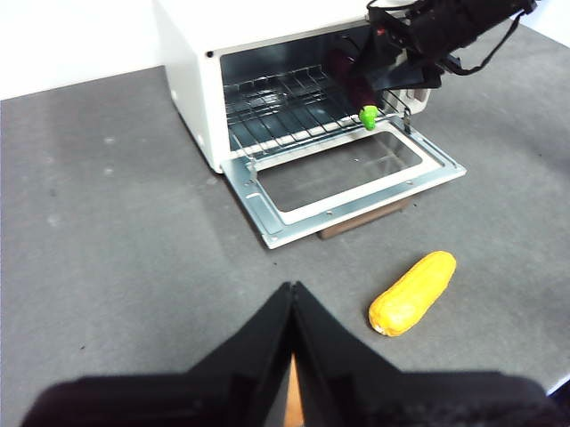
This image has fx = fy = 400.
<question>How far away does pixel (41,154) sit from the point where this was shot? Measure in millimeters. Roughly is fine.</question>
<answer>around 610 mm</answer>
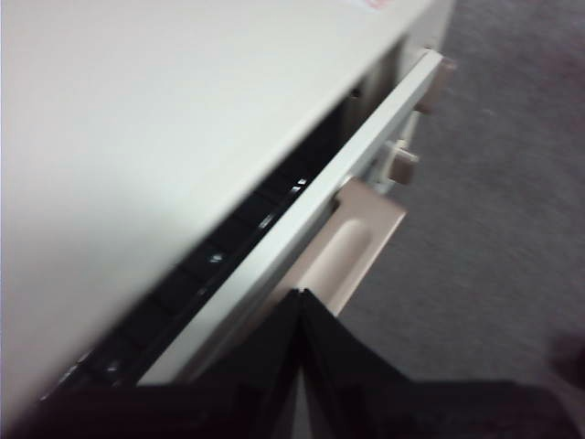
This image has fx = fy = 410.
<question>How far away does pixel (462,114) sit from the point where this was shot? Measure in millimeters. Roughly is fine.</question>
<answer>around 447 mm</answer>
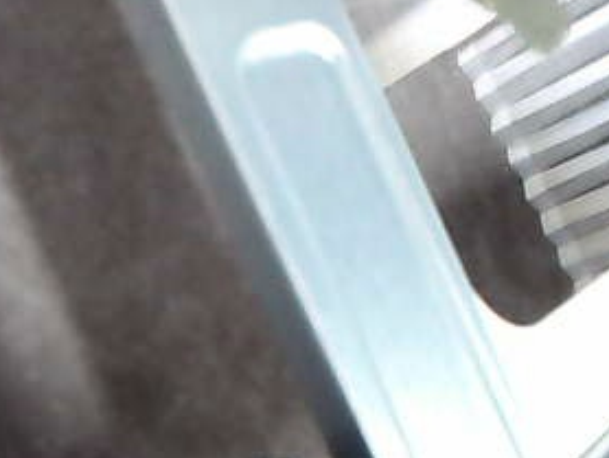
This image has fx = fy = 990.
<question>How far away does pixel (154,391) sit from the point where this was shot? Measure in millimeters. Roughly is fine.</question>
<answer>around 148 mm</answer>
